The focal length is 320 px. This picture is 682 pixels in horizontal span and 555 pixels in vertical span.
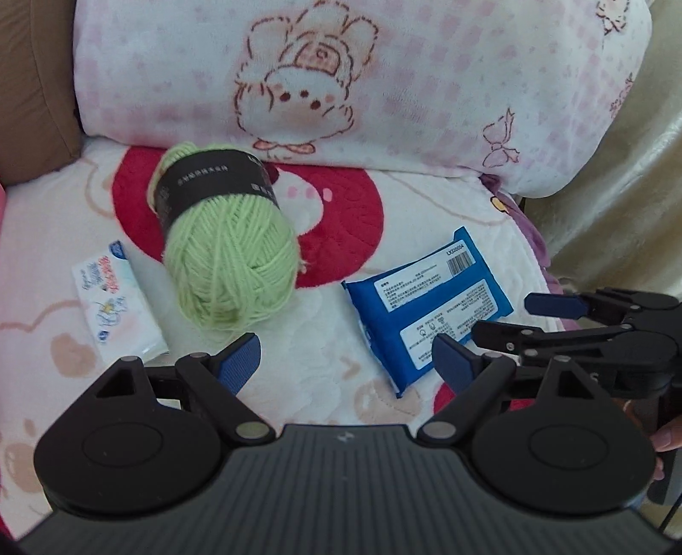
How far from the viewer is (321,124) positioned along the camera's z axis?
9.43 inches

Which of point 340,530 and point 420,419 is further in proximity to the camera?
point 420,419

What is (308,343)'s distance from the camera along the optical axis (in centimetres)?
19.6

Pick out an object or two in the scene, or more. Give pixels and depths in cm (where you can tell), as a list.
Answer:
- brown cushion (34, 86)
- white tissue pack (115, 308): 14.8 cm
- pink checked pillow (362, 86): 22.0 cm
- green yarn ball (230, 265): 13.8 cm

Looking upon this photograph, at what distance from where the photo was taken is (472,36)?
0.196 metres

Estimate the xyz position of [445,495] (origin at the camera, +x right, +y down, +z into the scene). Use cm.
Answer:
(1.7, 3.9, 4.1)

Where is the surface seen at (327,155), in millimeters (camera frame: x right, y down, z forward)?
(-14, -93, 265)

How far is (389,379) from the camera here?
0.658ft

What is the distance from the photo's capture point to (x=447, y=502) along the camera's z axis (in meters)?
0.040

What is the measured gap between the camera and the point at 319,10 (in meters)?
0.163

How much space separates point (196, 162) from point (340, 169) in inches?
5.70

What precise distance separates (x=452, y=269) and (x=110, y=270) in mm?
236

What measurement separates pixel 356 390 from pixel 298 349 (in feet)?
0.150

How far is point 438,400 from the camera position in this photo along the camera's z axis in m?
0.203

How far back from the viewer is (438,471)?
46 mm

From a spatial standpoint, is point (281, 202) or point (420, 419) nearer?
point (420, 419)

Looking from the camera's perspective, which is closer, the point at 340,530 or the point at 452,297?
the point at 340,530

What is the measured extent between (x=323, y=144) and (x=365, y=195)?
57 mm
